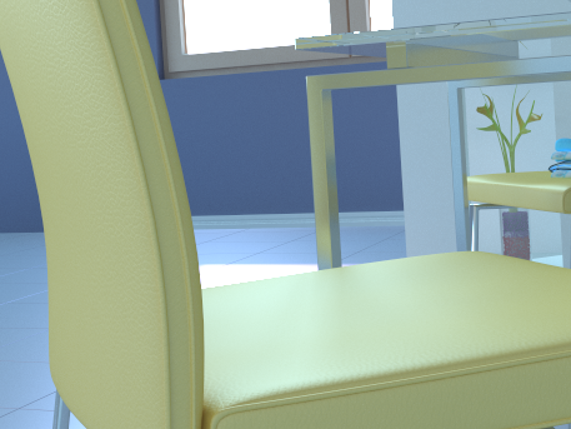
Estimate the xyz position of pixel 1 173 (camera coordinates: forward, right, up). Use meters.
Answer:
(5.57, -1.44, 0.21)

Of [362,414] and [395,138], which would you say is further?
[395,138]

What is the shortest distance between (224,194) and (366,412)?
180 inches

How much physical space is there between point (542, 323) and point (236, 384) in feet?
0.66

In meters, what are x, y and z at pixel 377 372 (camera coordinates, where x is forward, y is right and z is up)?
(0.61, 0.05, -0.08)

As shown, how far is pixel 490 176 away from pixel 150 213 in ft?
4.92

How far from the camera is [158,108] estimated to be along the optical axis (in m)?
0.56

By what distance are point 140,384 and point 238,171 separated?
4528 millimetres

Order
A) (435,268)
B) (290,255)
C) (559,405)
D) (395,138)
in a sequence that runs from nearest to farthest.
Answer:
(559,405)
(435,268)
(290,255)
(395,138)

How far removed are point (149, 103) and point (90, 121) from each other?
47 mm

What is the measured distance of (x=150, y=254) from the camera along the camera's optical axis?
561mm

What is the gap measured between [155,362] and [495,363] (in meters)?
0.19

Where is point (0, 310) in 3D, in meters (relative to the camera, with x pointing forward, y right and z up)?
(3.19, -0.83, -0.28)

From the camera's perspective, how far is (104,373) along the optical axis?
2.06ft

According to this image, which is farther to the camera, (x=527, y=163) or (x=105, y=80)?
(x=527, y=163)

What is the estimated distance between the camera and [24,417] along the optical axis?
2.01 meters

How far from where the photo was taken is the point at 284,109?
16.4ft

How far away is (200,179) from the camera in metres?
5.17

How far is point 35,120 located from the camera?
2.28 ft

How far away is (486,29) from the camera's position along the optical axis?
1.01 metres

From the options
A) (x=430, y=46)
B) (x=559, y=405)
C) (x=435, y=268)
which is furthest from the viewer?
(x=430, y=46)

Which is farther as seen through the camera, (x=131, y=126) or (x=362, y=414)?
(x=362, y=414)

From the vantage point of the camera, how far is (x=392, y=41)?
1.05 m
